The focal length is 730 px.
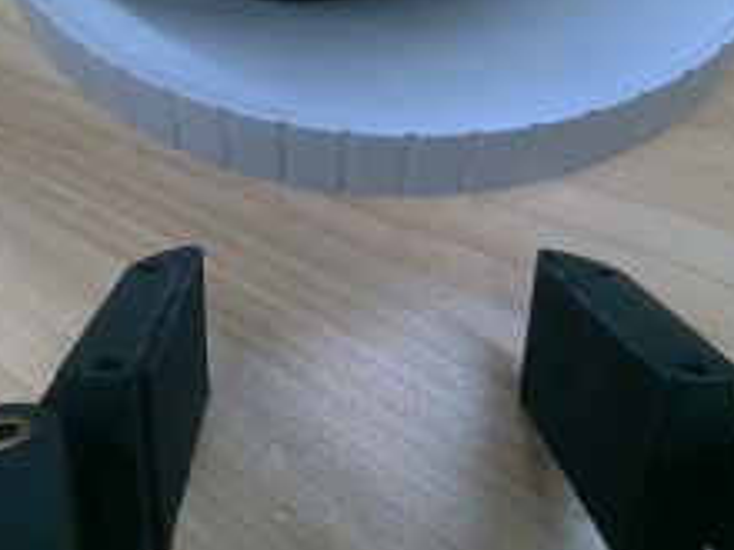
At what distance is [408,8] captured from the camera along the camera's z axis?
0.435 ft

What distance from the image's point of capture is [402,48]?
0.416ft

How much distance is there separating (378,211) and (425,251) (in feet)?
0.035

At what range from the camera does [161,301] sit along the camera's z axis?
0.079 meters

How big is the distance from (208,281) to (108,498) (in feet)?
0.171

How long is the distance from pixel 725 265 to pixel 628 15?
0.048 m

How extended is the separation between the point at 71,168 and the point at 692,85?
0.110 meters

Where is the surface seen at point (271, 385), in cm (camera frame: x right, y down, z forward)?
(-1.4, 1.7, 10.8)

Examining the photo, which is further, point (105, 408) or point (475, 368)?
point (475, 368)

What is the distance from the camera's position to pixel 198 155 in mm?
127

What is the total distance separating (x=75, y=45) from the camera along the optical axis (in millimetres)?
124

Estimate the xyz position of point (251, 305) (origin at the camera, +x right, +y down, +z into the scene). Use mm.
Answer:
(-19, 5, 115)

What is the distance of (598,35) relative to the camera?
0.132 meters

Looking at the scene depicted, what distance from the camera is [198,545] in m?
0.096

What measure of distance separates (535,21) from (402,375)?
0.226ft

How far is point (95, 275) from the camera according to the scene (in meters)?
0.115

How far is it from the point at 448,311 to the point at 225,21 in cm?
6.5

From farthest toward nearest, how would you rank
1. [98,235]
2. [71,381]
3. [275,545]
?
[98,235]
[275,545]
[71,381]

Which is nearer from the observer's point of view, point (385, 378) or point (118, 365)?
point (118, 365)

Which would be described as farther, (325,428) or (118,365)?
(325,428)

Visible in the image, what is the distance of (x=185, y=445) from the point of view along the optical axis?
0.080 m

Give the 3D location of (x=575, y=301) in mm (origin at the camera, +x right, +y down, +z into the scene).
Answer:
(23, 3, 84)

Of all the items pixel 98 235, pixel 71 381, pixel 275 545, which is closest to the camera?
pixel 71 381
